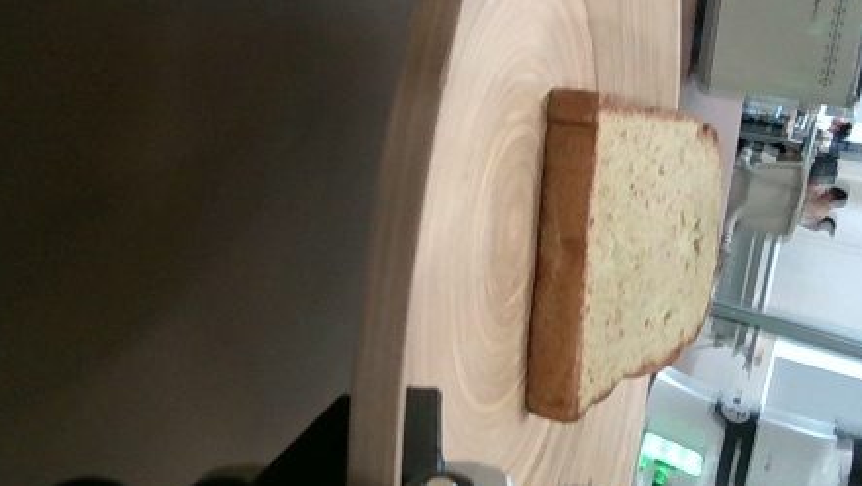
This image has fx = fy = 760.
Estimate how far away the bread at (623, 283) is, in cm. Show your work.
Real span ~ 10.5 cm
Edges: (615, 387), (639, 104)
Span in pixels = sqrt((639 - 615)**2 + (387 - 104)**2) = 284 px
Depth = focal length * real span / span in pixels = 760 * 10.5 / 284 = 28.1 cm
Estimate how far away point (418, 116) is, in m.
0.122
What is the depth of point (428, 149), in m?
0.121
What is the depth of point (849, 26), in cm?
78.0
